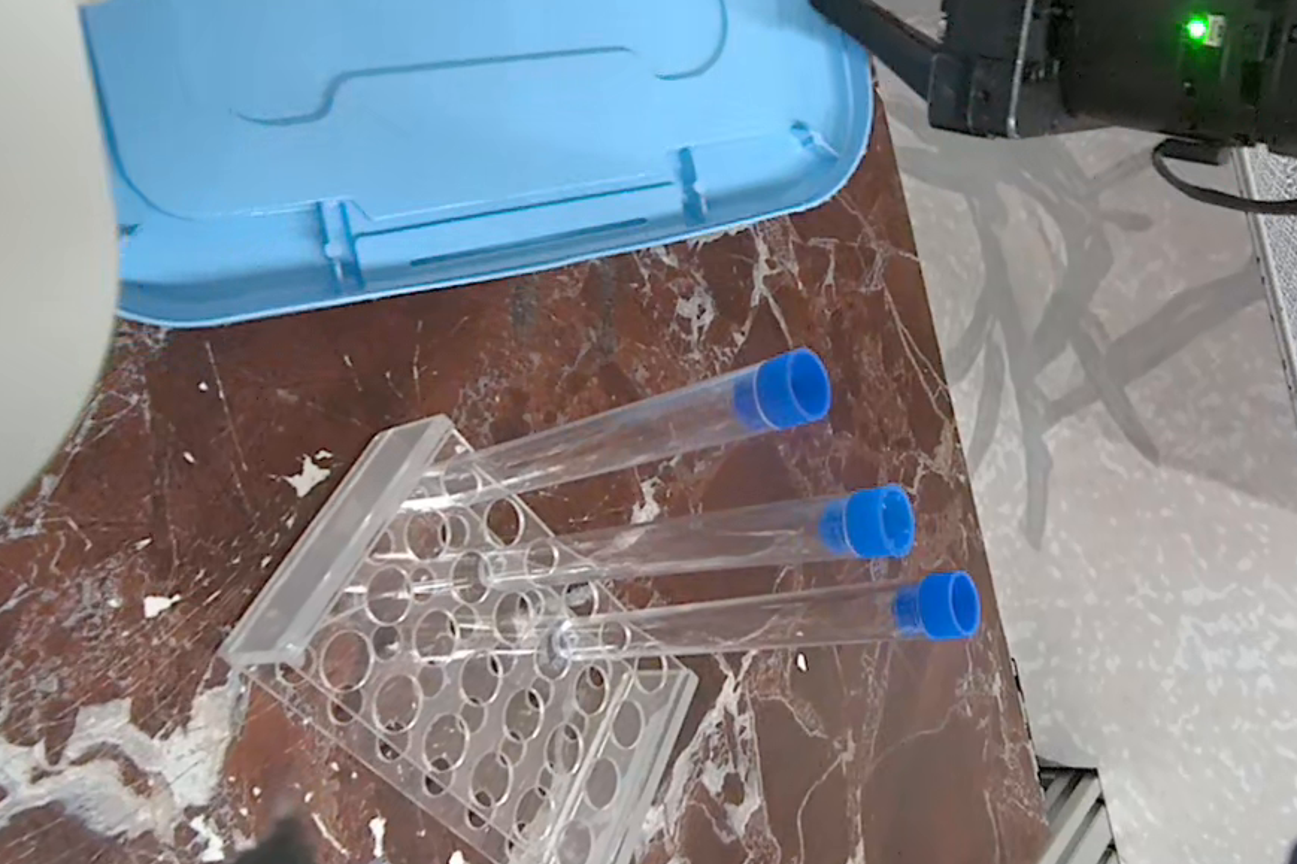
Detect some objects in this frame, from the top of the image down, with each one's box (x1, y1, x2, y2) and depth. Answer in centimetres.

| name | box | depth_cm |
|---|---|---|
| blue plastic lid | [733, 349, 831, 430] | 22.2 |
| test tube with blue cap | [407, 349, 831, 510] | 22.2 |
| blue plastic lid | [819, 485, 916, 560] | 23.8 |
| blue plastic lid | [893, 572, 981, 640] | 25.8 |

